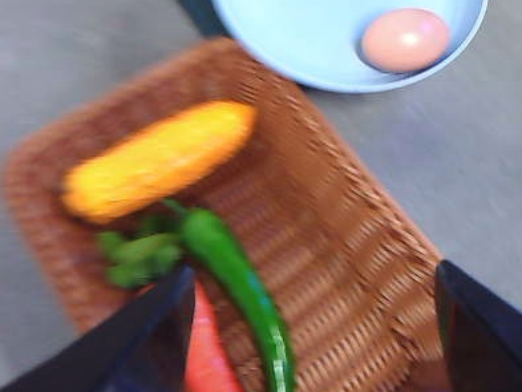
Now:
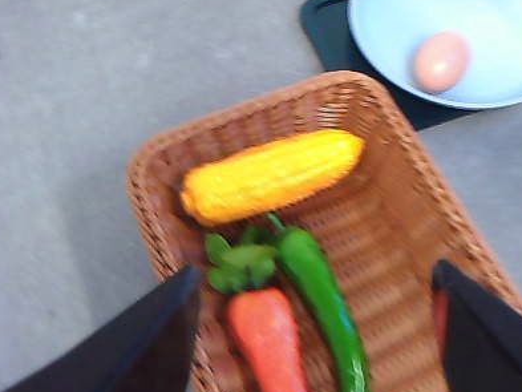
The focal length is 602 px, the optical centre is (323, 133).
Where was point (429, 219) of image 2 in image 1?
[328, 176]
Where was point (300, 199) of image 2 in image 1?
[200, 179]
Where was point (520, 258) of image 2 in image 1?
[423, 195]
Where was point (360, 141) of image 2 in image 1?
[251, 109]
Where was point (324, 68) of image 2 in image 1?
[203, 37]
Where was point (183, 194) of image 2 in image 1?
[68, 196]
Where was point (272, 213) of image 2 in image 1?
[171, 198]
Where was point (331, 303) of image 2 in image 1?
[241, 278]
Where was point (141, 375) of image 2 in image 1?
on the gripper
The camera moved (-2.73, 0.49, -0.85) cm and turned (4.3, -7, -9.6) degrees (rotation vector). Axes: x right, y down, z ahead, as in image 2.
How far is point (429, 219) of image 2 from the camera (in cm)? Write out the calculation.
Same point in image 1: (328, 176)
Lens distortion: small
Corrected for the turn = (328, 176) rotated by (-4.3, 7, 9.6) degrees = (391, 229)
Shift in x = 391 - 429 = -38 px
Pixels from centre = 391 - 323 = 68 px
Depth = (focal length × move right - pixels from centre × move ahead) / shift = (602 × (-2.73) - 68 × (-0.85)) / (-38) = (-1643.46 - (-57.8)) / (-38) = -1585.66 / (-38) = 41.7 cm
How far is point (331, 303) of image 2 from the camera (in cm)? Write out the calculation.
Same point in image 1: (241, 278)
Lens distortion: small
Corrected for the turn = (241, 278) rotated by (-4.3, 7, 9.6) degrees = (287, 315)
Shift in x = 287 - 331 = -44 px
Pixels from centre = 287 - 323 = -36 px
Depth = (focal length × move right - pixels from centre × move ahead) / shift = (602 × (-2.73) - (-36) × (-0.85)) / (-44) = (-1643.46 - 30.6) / (-44) = -1674.06 / (-44) = 38.0 cm
